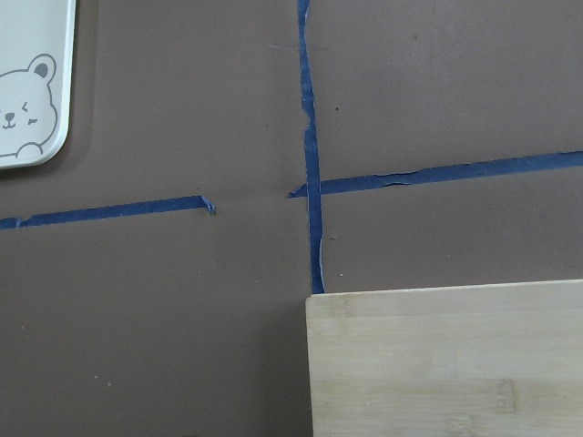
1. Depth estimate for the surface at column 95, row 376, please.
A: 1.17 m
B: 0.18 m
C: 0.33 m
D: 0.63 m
C
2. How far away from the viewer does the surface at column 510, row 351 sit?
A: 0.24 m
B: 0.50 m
A
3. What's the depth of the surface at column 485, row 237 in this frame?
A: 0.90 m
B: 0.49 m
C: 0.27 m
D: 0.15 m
C
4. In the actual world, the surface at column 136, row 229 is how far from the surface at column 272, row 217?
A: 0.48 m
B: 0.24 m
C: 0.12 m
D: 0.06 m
C
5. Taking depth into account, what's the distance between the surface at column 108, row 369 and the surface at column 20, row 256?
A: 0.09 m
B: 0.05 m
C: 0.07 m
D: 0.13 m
D
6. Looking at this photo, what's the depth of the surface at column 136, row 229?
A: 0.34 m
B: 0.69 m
A
